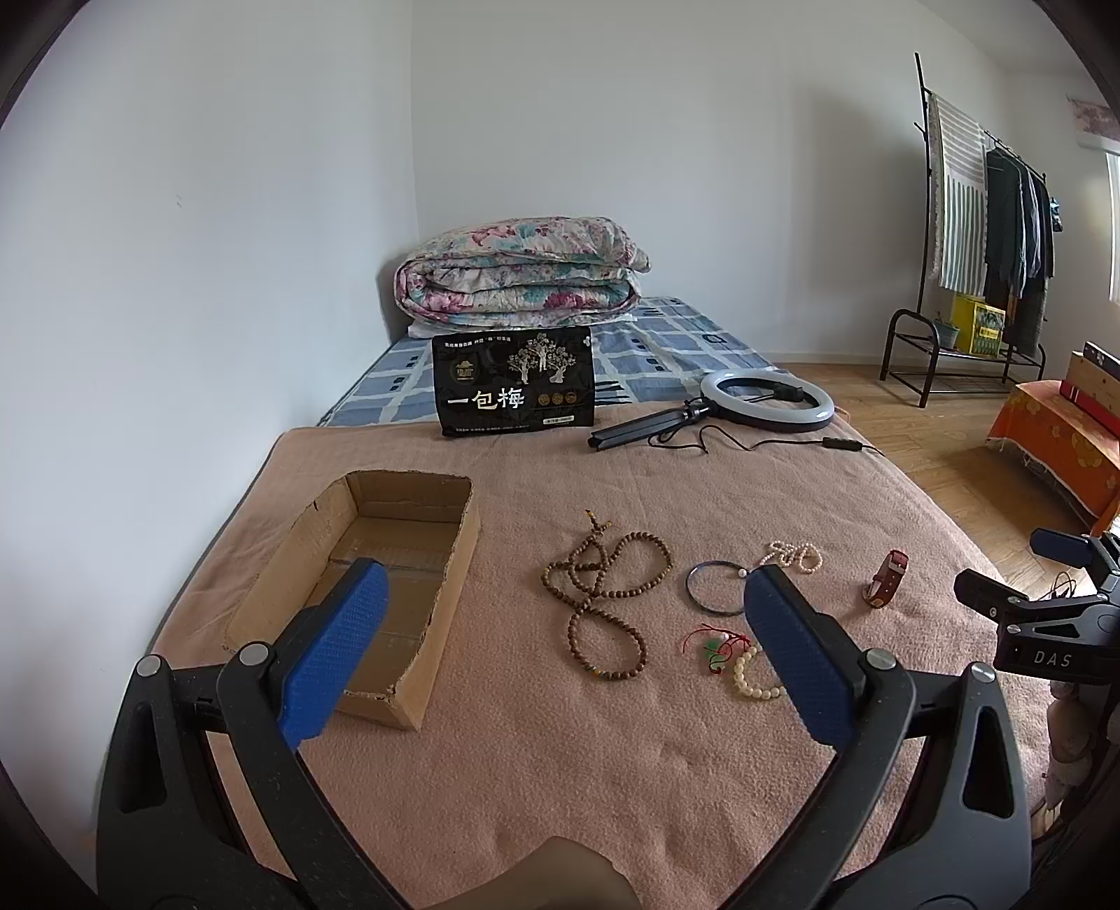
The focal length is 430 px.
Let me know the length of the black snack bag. 23.3 cm.
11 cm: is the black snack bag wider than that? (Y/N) Y.
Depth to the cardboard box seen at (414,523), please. 46.2 cm.
